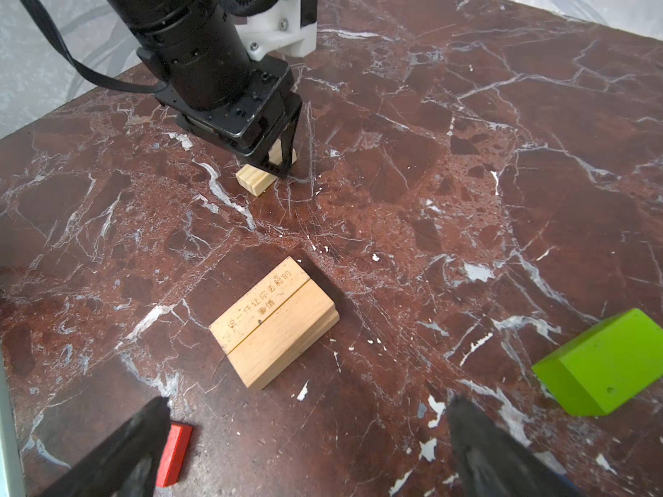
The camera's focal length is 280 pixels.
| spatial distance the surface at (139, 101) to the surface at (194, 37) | 30.5cm |
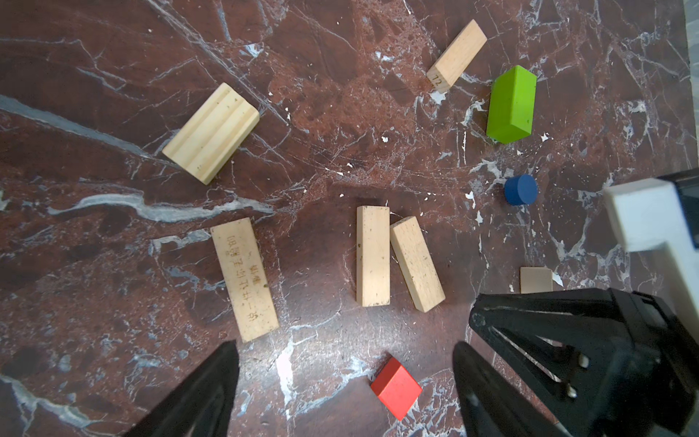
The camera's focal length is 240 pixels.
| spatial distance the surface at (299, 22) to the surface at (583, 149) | 37.8cm |
